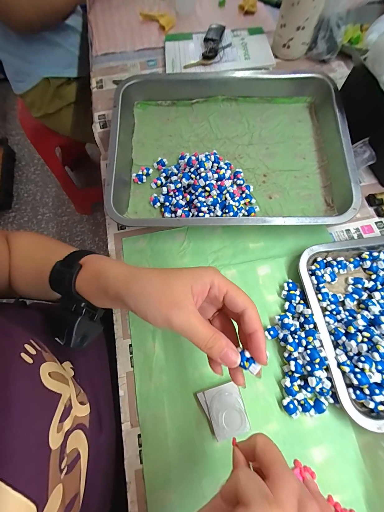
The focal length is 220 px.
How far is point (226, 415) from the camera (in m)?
0.24
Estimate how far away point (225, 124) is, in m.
0.32
